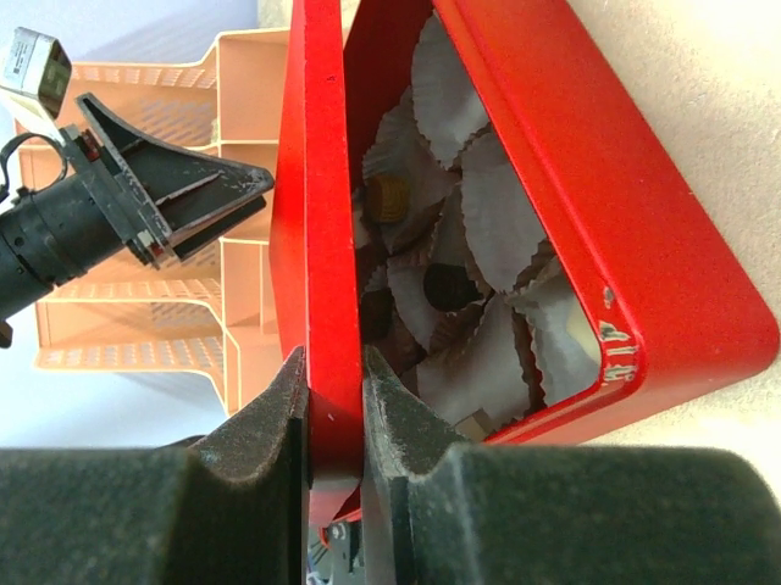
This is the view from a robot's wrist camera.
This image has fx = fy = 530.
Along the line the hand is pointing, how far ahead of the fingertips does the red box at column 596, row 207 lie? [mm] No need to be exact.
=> roughly 30 millimetres
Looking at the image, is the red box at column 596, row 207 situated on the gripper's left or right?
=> right
